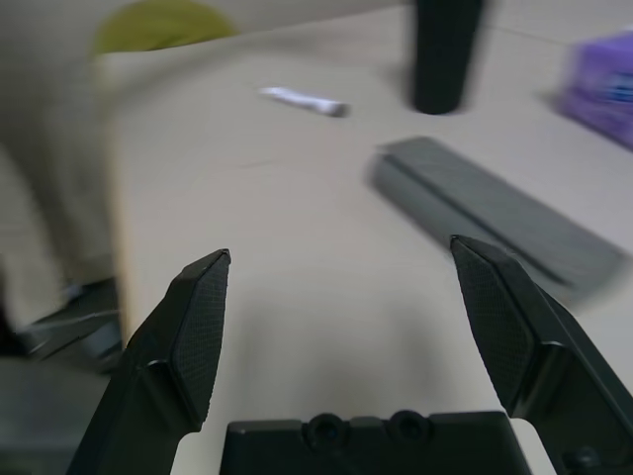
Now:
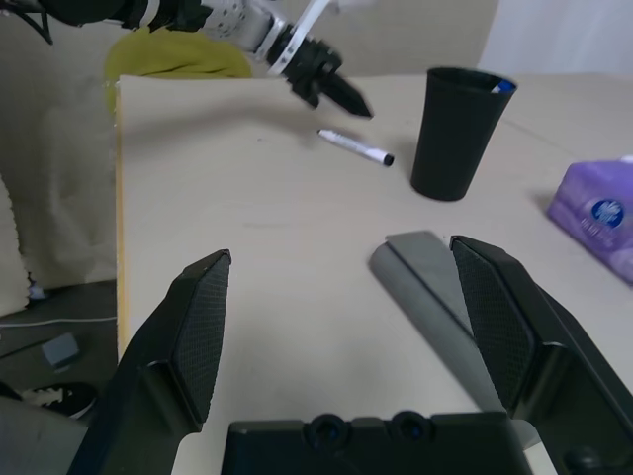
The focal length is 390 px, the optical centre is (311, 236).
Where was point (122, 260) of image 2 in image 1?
[122, 214]
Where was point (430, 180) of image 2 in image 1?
[429, 97]
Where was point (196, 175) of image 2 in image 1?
[187, 130]
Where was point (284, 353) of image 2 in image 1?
[289, 272]
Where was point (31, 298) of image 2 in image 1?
[70, 296]
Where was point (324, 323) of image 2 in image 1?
[328, 239]
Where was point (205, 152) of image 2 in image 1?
[194, 109]
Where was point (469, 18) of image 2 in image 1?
out of view
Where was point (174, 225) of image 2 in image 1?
[170, 176]
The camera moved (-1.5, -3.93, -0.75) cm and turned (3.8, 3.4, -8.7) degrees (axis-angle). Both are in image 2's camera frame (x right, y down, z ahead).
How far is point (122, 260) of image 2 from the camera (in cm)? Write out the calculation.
Match in image 1: (122, 214)
Lens distortion: small
Without the rotation = (122, 214) rotated by (-3.8, -3.4, 8.7) degrees = (97, 209)
Parallax in y = 209 - 260 = -51 px
Pixels from centre = 209 - 236 = -27 px
Depth = (focal length * move down - pixels from centre * move ahead) / parallax = (390 * (-3.93) - (-27) * (-0.75)) / (-51) = (-1532.7 - 20.25) / (-51) = -1552.95 / (-51) = 30.4 cm
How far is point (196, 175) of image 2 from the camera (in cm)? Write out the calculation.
Match in image 1: (187, 130)
Lens distortion: small
Without the rotation = (187, 130) rotated by (-3.8, -3.4, 8.7) degrees = (179, 136)
Parallax in y = 136 - 175 = -39 px
Pixels from centre = 136 - 236 = -100 px
Depth = (focal length * move down - pixels from centre * move ahead) / parallax = (390 * (-3.93) - (-100) * (-0.75)) / (-39) = (-1532.7 - 75) / (-39) = -1607.7 / (-39) = 41.2 cm
